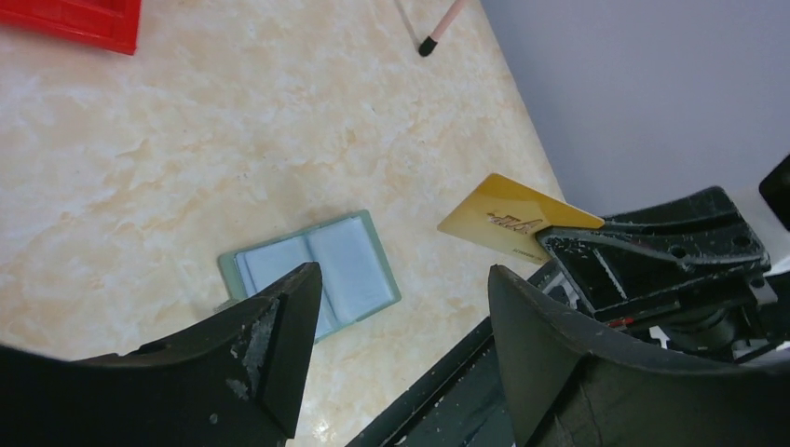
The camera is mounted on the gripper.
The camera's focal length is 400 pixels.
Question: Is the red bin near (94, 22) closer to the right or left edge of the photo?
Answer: left

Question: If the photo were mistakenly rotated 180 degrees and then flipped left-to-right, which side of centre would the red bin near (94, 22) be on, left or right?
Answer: left

